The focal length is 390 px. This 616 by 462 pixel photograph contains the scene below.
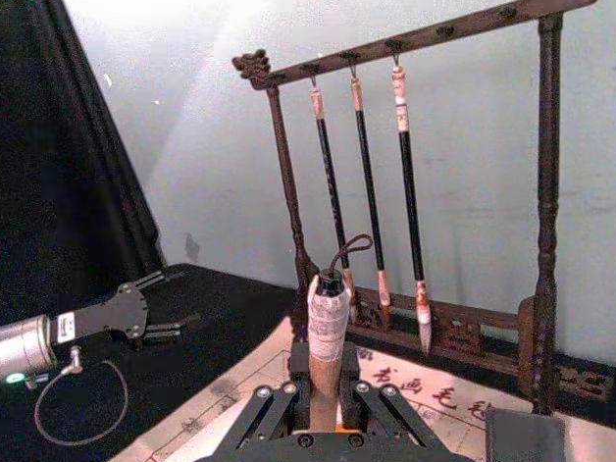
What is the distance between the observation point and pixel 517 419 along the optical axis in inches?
10.91

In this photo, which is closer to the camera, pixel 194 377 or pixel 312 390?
pixel 312 390

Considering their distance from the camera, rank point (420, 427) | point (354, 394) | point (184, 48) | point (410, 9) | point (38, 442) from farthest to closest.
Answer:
point (184, 48) → point (38, 442) → point (410, 9) → point (354, 394) → point (420, 427)

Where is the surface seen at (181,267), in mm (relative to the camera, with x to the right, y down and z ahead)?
(-304, 88, 929)

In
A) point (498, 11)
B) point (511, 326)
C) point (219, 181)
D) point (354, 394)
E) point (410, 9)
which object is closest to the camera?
point (354, 394)

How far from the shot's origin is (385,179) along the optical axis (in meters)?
0.496

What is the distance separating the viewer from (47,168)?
884 millimetres

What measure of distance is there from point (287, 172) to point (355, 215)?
0.164m

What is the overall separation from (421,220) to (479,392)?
0.204m

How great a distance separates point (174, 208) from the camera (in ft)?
2.921

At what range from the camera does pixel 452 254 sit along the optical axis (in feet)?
1.553

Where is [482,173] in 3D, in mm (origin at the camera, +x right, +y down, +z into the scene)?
(187, -62, 414)

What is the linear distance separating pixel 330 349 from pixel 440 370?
345 mm

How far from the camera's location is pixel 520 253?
1.376ft

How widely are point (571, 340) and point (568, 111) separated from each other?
0.245 meters

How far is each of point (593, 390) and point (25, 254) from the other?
105.2cm

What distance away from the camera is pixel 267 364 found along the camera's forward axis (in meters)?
0.505

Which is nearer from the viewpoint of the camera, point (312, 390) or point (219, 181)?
point (312, 390)

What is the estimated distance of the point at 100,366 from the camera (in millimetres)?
587

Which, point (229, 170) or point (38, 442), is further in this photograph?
point (229, 170)

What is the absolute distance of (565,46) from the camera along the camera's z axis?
32.8cm

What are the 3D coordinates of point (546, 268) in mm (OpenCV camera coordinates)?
(181, 28, 292)

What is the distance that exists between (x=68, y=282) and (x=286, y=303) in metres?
0.613
